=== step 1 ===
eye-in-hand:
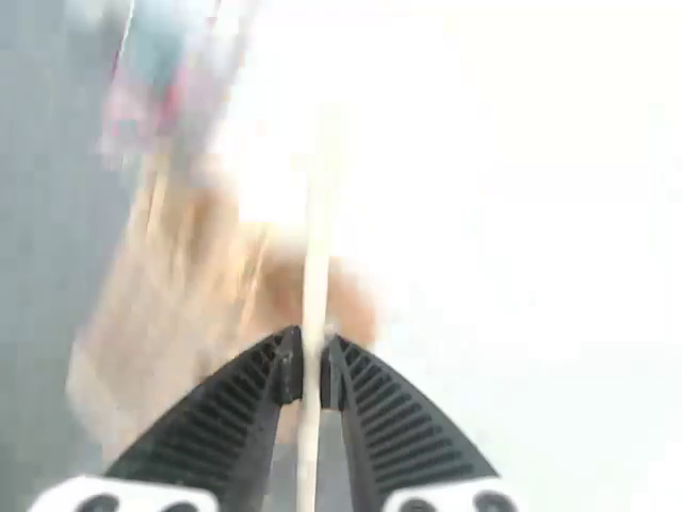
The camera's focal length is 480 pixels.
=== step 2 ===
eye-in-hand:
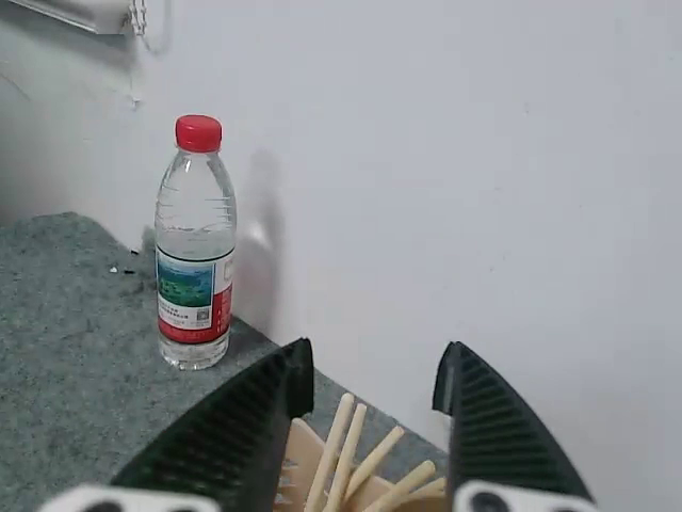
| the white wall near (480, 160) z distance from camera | 31 centimetres |
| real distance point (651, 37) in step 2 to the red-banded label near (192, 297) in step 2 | 33 centimetres |
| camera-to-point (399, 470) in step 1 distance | 8 centimetres |
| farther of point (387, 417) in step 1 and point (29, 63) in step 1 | point (29, 63) in step 1 |
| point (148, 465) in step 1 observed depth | 8 centimetres |
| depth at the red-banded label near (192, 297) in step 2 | 38 centimetres |
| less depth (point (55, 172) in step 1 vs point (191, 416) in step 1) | point (191, 416) in step 1 |
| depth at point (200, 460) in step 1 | 8 centimetres |
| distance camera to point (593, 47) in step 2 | 26 centimetres |
